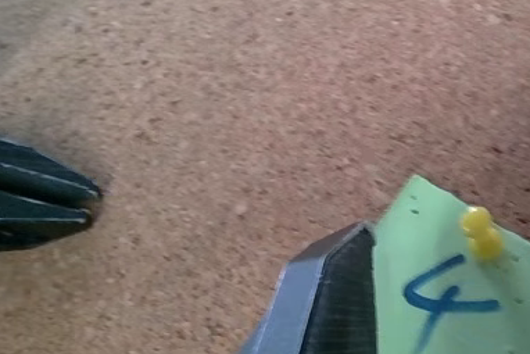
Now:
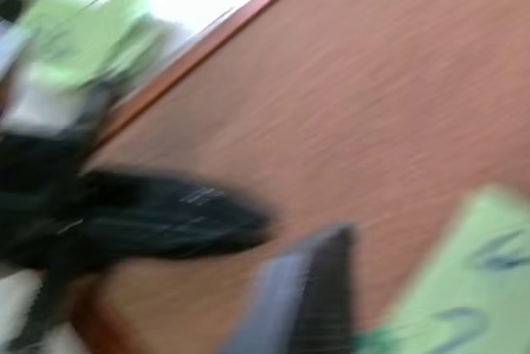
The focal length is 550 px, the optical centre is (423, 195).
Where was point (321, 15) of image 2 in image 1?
out of view
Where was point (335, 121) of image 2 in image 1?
[188, 50]
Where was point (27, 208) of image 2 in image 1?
out of view
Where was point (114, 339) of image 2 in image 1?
out of view
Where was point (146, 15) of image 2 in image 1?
out of view
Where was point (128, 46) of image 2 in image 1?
out of view
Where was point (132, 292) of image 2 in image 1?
out of view
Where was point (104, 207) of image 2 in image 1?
out of view
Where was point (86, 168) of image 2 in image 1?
out of view
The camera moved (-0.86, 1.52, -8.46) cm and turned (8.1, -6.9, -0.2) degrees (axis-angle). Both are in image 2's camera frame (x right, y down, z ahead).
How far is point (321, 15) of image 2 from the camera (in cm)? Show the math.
In image 1: out of view, so can't triangulate
Estimated depth ≈ 32.4 cm
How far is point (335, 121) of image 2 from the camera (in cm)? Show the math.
In image 1: (188, 50)
Lens distortion: small
Without the rotation = (188, 50) rotated by (-8.1, 6.9, 0.2) degrees = (268, 134)
Parallax in x = 268 − 335 = -67 px
Pixels from centre = 268 − 423 = -155 px
Depth = (focal length × move right − pixels from centre × move ahead) / parallax = (550 × (-0.86) − (-155) × (-8.46)) / (-67) = (-473 − 1311.3) / (-67) = -1784.3 / (-67) = 26.6 cm
